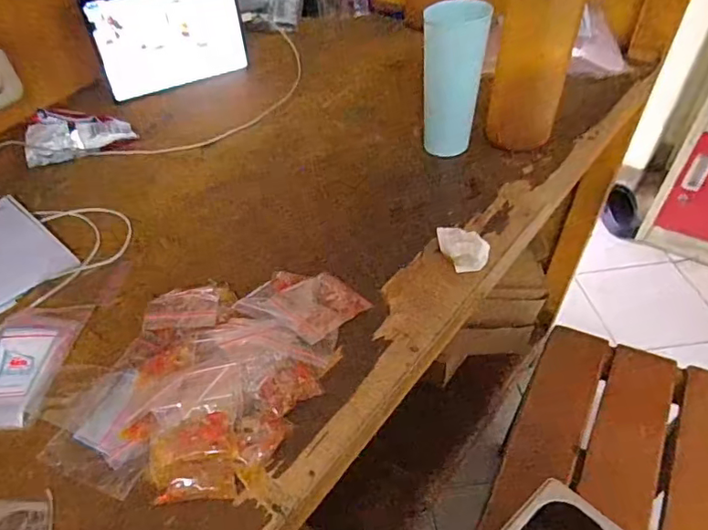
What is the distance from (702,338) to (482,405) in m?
0.830

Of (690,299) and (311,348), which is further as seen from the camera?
(690,299)

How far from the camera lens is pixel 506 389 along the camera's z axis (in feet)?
3.746

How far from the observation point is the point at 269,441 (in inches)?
16.71

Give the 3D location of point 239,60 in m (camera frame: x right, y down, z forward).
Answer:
(-0.207, -0.361, 0.959)

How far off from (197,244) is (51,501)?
33.6 centimetres

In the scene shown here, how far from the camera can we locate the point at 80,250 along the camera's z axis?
62.9 centimetres

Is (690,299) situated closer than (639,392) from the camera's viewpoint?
No

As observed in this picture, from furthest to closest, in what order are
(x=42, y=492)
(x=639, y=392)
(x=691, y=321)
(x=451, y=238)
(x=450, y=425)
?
(x=691, y=321)
(x=450, y=425)
(x=639, y=392)
(x=451, y=238)
(x=42, y=492)

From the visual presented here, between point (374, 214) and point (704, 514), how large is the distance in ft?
1.921

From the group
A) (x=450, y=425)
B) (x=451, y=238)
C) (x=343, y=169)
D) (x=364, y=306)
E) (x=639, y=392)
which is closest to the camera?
(x=364, y=306)

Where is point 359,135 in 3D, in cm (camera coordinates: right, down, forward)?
(0.4, -18.8, 80.4)

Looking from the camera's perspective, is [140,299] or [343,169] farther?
[343,169]

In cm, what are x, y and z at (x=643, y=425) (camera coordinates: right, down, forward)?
(42.8, 24.3, 82.3)

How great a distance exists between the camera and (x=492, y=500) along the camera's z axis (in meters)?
0.749

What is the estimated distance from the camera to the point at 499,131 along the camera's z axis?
0.734 m

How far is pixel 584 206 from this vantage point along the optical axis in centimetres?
109.3

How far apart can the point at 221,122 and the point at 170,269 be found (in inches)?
15.44

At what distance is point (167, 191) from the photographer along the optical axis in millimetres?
718

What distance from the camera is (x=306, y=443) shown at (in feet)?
1.442

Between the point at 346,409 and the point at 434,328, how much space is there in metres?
0.130

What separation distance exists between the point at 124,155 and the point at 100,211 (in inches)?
5.18

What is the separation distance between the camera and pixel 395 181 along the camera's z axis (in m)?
0.718
